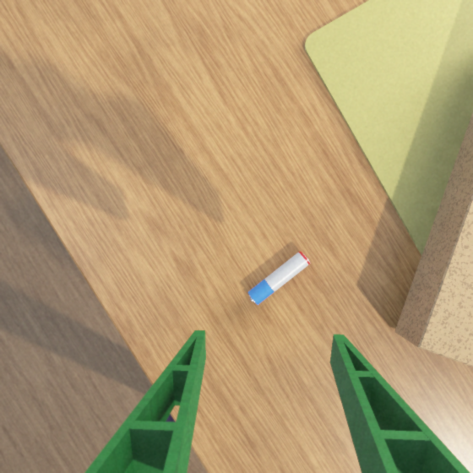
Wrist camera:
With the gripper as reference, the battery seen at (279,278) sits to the right.
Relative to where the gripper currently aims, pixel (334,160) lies 4.7 cm right and 6.7 cm up.
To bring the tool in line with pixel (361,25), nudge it right.
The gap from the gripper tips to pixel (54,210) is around 17.6 cm.
